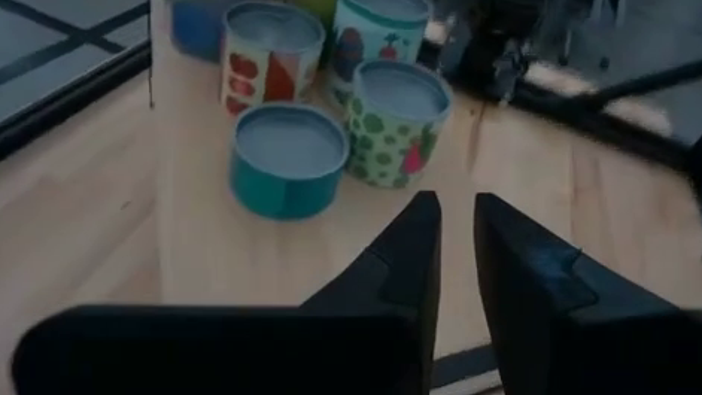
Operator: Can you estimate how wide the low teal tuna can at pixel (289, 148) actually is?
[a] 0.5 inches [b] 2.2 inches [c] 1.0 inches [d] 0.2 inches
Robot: [b] 2.2 inches
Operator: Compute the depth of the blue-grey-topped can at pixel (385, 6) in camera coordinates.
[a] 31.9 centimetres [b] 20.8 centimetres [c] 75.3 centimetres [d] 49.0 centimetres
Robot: [a] 31.9 centimetres
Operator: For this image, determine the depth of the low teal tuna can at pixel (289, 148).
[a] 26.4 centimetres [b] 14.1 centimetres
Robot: [a] 26.4 centimetres
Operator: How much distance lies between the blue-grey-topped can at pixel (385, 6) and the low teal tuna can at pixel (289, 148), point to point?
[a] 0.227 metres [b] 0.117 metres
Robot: [b] 0.117 metres
